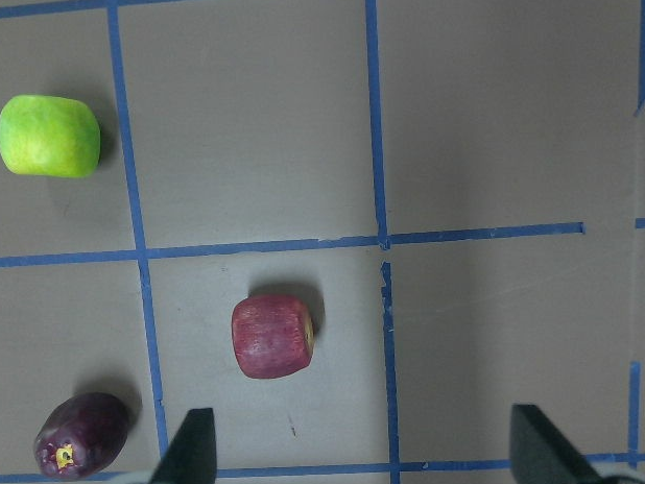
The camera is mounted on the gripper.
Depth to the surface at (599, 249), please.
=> around 0.463 m
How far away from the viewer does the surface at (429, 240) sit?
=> around 0.470 m
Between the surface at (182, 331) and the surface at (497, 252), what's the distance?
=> around 0.324 m
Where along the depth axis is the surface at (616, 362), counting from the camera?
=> around 0.478 m
